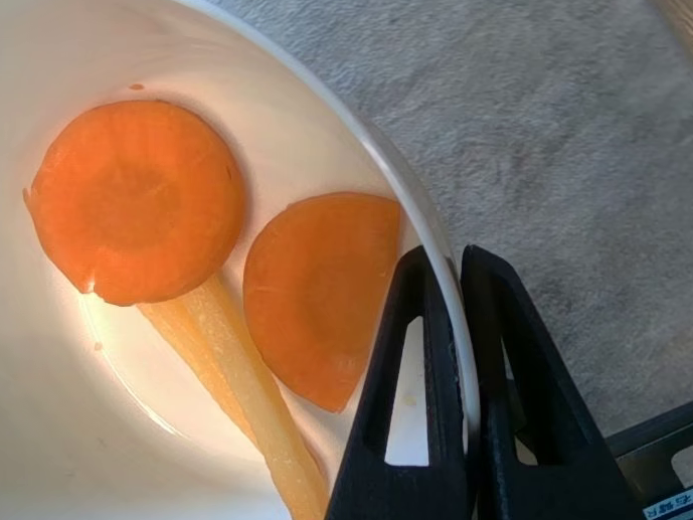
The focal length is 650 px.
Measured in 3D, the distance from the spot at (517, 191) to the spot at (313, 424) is 34.2 cm.
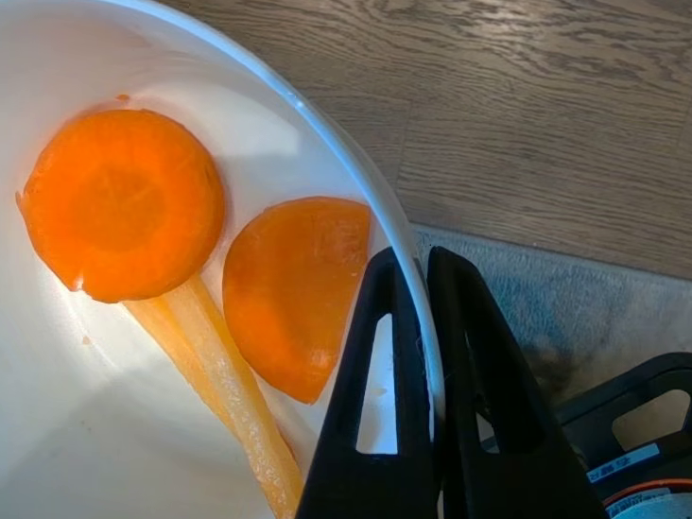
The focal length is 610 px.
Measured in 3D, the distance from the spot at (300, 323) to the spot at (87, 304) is 5.7 cm.
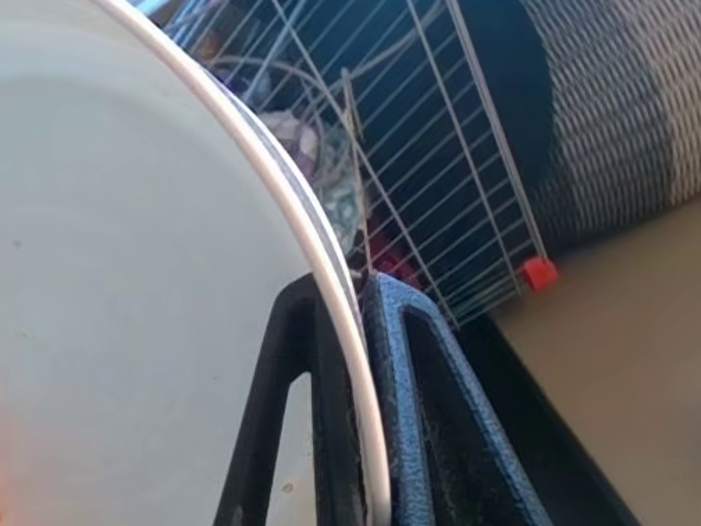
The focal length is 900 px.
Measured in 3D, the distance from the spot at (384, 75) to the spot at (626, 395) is 42.7 cm.
